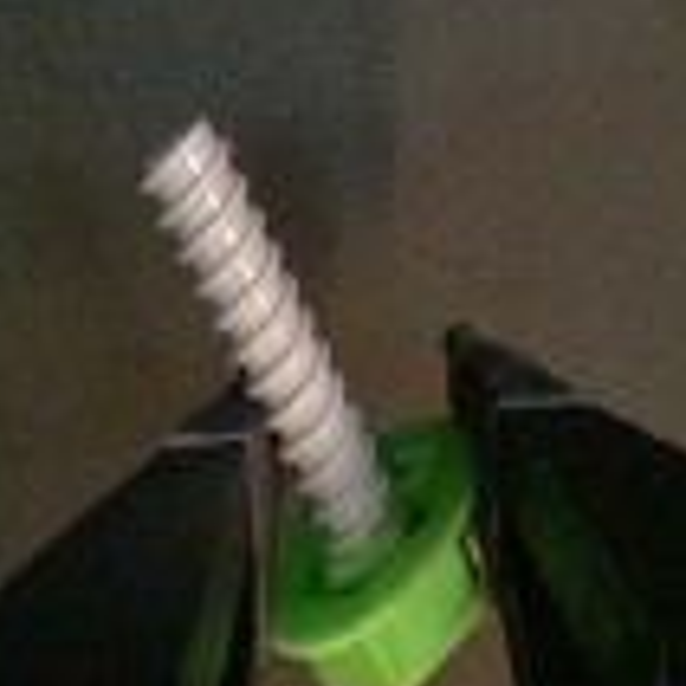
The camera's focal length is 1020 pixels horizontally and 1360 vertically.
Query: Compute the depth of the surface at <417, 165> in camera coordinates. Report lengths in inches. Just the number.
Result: 7
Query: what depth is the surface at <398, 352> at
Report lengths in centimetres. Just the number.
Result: 18
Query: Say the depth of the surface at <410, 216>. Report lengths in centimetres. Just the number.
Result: 17
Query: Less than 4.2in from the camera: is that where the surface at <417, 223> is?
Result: no
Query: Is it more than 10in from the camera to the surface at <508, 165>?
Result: no
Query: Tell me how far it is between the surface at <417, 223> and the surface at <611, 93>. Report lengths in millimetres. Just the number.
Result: 36
